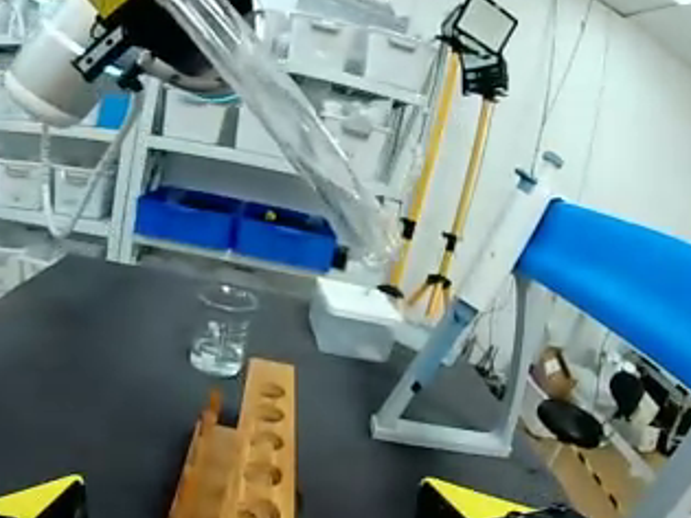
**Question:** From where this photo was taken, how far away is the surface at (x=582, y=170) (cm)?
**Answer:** 264.4 cm

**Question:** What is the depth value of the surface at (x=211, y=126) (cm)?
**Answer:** 182.7 cm

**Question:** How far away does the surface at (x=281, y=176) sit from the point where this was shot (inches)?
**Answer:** 95.0 in

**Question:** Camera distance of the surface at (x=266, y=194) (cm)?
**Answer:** 242.4 cm

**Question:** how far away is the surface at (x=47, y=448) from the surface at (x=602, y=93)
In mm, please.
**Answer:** 3233 mm

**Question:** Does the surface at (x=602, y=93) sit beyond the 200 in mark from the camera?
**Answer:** no

